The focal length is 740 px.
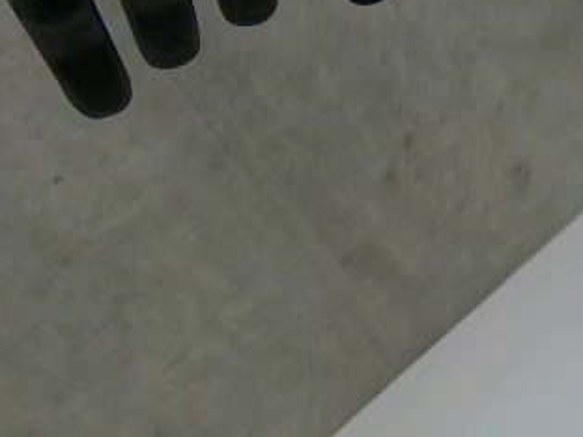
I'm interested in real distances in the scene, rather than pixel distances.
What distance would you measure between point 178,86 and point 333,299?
0.229m

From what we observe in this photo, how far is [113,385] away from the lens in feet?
2.039

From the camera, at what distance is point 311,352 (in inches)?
25.97

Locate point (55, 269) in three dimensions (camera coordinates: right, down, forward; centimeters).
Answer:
(-18.9, 4.3, 61.9)

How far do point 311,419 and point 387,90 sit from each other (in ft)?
1.027

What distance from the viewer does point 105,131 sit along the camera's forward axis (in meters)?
0.638

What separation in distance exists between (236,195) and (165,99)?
9.9cm

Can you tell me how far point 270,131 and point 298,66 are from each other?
66 mm

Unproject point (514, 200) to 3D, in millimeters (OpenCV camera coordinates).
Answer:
(223, -18, 717)

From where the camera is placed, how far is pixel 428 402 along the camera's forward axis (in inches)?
22.45

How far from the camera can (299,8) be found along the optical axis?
2.241 ft

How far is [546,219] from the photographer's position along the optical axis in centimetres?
72.3

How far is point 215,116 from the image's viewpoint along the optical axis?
65.8cm

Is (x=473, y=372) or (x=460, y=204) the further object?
(x=460, y=204)

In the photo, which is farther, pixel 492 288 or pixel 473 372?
pixel 492 288

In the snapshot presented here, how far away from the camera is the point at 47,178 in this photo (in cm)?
62.5

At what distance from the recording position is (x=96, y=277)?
0.626 metres

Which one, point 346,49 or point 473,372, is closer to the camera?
point 473,372

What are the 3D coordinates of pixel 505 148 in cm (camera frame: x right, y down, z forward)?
(21.3, -7.0, 71.9)

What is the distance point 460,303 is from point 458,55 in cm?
24.2

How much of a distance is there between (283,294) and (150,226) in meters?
0.127
